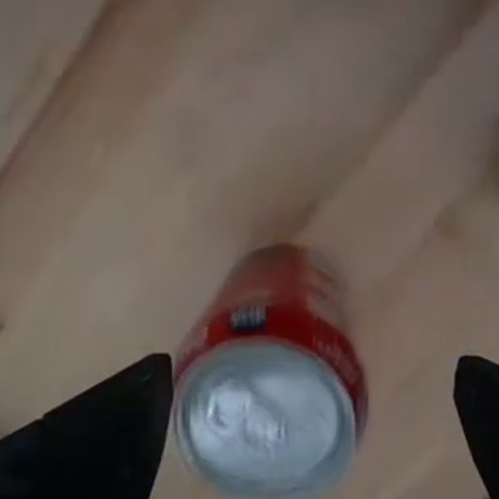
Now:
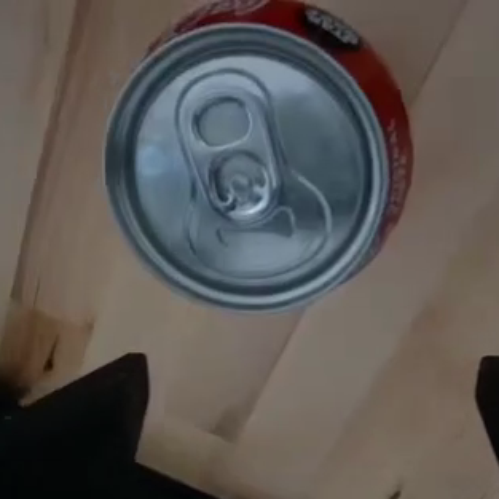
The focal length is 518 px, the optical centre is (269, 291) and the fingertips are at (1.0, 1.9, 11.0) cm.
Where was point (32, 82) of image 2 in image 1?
[14, 105]
